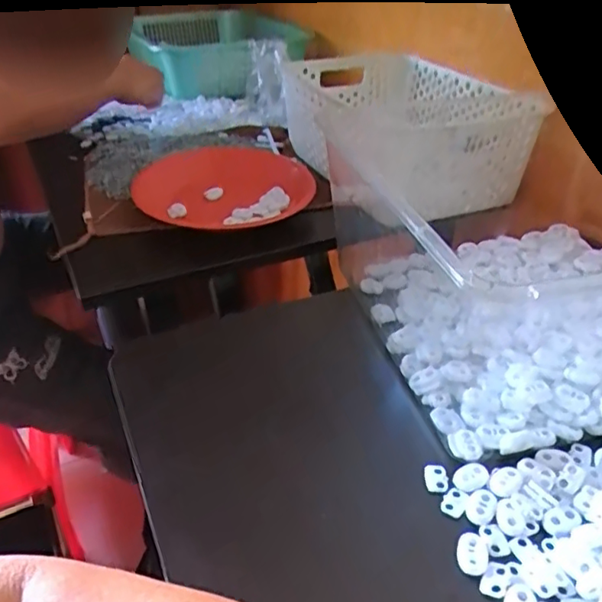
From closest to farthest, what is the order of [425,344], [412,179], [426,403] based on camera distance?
[426,403] < [425,344] < [412,179]

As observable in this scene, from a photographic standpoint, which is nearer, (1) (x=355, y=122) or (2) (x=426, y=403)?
(2) (x=426, y=403)

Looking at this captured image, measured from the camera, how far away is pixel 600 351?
0.418 metres

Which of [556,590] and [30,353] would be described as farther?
[30,353]

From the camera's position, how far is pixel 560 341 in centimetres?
42.8

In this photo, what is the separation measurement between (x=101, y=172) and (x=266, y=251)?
29.4 centimetres

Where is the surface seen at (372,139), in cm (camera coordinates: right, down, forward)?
(11.0, -24.8, 88.7)

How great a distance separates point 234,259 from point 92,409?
1.080 feet

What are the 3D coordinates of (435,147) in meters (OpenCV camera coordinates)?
(0.138, -0.157, 0.591)

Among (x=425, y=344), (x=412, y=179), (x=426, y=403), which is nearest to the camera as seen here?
(x=426, y=403)

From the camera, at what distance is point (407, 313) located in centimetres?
47.3

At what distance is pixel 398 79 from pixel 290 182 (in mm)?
298

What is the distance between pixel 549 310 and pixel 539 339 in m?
0.034

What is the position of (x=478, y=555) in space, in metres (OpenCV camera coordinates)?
(0.094, 0.134, 0.305)

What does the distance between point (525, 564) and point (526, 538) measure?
0.60 inches

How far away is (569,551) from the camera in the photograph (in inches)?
12.02

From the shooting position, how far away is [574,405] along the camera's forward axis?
37.6 centimetres

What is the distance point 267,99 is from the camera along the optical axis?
88.4 cm

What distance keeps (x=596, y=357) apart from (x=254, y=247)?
32.0 centimetres

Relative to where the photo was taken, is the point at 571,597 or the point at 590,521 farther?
the point at 590,521

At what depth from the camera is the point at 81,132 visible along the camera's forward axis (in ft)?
2.913

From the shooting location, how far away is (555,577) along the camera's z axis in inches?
11.58

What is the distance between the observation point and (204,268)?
55.8 cm
